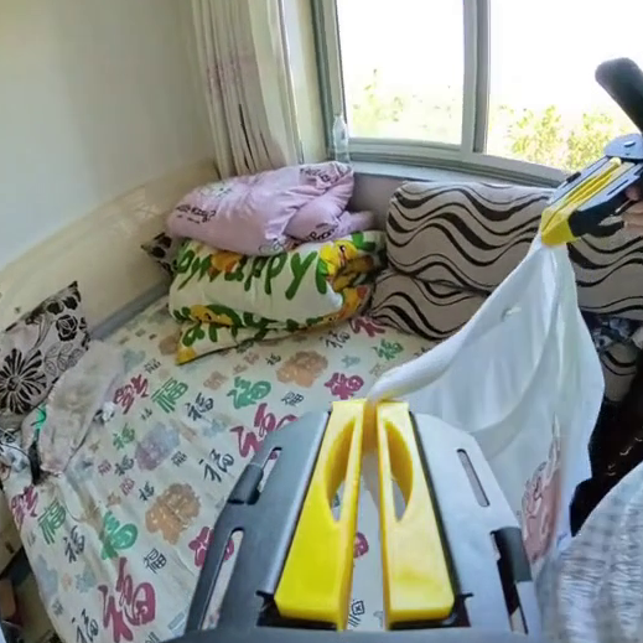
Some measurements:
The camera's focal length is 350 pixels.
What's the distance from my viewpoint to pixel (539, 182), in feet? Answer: 3.5 feet
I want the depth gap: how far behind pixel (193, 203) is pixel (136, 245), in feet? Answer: 0.9 feet
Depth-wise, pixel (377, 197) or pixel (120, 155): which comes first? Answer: pixel (377, 197)
